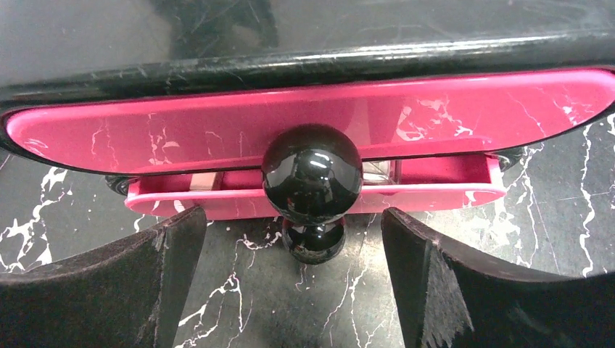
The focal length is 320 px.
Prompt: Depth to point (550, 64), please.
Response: approx. 0.073 m

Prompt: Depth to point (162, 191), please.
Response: approx. 0.153 m

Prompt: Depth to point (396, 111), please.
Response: approx. 0.086 m

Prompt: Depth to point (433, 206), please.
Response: approx. 0.168 m

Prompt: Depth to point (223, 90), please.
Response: approx. 0.074 m

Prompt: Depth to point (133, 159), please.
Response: approx. 0.108 m

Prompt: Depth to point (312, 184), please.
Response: approx. 0.086 m

